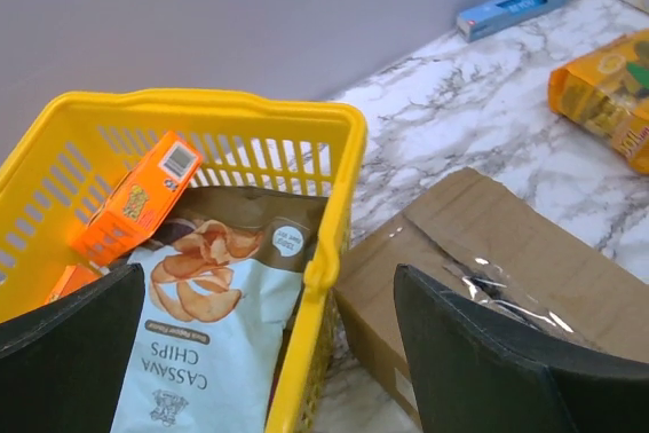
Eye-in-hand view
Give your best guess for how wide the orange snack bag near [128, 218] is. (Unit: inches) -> The orange snack bag near [128, 218]: about 1.9in.
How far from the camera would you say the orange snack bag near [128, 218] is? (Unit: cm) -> Roughly 37.4cm.
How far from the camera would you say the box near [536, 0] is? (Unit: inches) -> I'd say 26.9in.
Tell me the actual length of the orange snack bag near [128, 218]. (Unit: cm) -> It's about 15.7cm long.
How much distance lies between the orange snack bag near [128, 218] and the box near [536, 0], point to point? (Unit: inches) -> They're about 27.2in apart.
